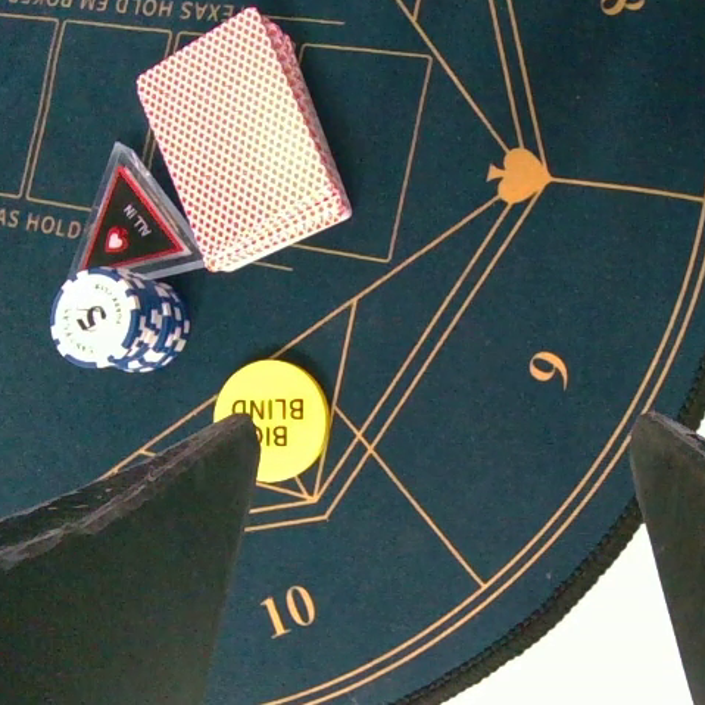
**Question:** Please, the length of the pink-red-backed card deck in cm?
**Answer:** 10 centimetres

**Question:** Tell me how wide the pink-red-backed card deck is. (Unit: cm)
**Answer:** 7 centimetres

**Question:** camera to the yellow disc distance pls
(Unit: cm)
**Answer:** 26 centimetres

